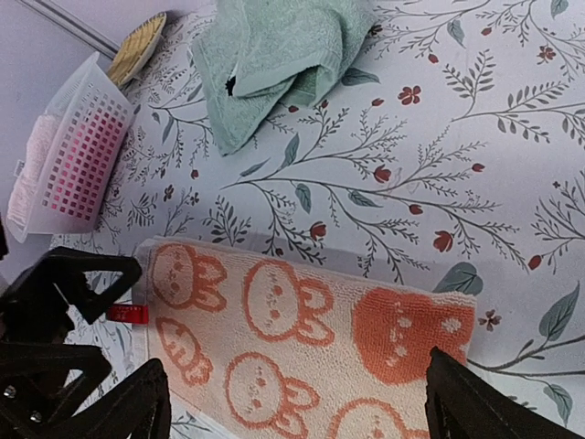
Moving the red tag over to the cloth @ (281, 46) requires a horizontal shift in the frame to the right.
Along the image's vertical axis, the red tag is displaced from the cloth @ (281, 46) in this direction: down.
